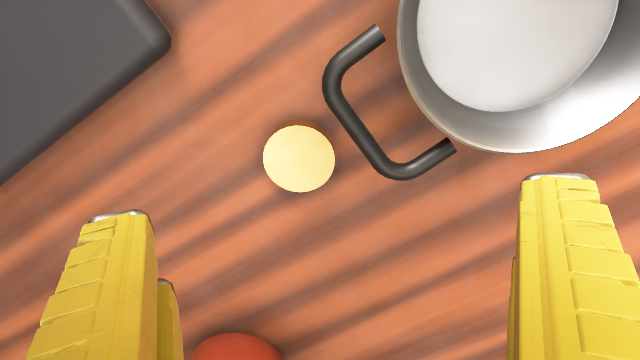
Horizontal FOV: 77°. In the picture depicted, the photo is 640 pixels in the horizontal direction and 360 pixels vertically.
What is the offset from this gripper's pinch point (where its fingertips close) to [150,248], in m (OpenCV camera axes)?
(-0.057, -0.002, -0.021)

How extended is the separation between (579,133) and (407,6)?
104 millimetres

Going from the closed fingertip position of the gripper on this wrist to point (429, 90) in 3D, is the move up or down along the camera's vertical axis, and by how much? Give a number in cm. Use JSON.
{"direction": "up", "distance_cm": 6.8}

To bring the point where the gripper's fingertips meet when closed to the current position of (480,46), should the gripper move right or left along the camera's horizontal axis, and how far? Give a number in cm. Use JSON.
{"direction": "right", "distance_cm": 7.7}

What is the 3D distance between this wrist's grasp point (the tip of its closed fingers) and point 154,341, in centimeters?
6.7

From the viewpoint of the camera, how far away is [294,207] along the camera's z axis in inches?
10.81

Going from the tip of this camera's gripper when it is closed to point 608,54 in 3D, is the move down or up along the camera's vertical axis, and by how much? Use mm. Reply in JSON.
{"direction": "up", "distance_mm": 85}

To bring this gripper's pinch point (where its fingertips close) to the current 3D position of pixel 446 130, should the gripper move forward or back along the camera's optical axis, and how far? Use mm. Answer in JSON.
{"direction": "forward", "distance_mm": 51}

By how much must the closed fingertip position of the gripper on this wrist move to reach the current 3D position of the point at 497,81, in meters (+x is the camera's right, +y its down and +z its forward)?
(0.089, -0.075, 0.069)

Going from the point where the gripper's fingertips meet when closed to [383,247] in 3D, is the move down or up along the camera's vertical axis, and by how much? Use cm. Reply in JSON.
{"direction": "down", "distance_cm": 2.5}

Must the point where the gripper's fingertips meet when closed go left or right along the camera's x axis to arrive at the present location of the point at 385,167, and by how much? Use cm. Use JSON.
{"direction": "right", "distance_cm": 3.0}

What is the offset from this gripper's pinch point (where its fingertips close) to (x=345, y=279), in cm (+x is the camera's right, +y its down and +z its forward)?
(1.4, 5.1, 15.4)

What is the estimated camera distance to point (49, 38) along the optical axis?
0.213 m

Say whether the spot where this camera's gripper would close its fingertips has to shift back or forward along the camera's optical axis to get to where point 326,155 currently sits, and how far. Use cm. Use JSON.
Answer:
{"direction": "forward", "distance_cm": 10.0}

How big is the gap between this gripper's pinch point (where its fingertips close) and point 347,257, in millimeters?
150

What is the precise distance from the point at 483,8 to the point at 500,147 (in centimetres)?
6.9

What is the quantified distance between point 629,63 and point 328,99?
0.144 m

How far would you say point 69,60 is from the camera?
0.713 feet

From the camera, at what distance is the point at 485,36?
0.671 feet

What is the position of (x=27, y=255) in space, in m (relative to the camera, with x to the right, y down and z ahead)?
(-0.216, 0.056, 0.299)
